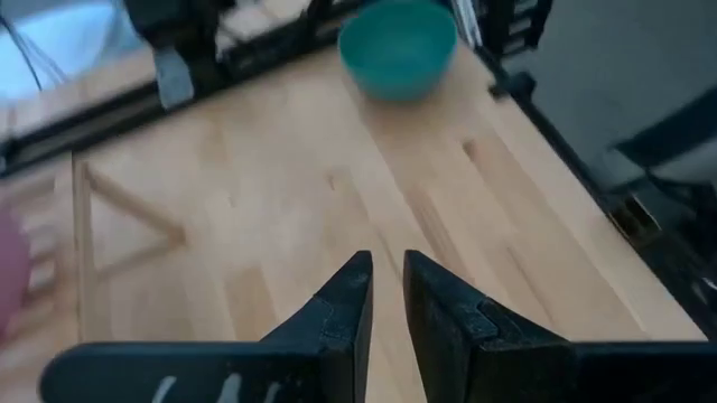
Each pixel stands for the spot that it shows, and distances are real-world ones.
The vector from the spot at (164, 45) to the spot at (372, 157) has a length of 12.3 inches.
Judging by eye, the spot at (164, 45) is 18.7 inches from the camera.
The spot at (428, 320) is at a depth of 3.3 inches.
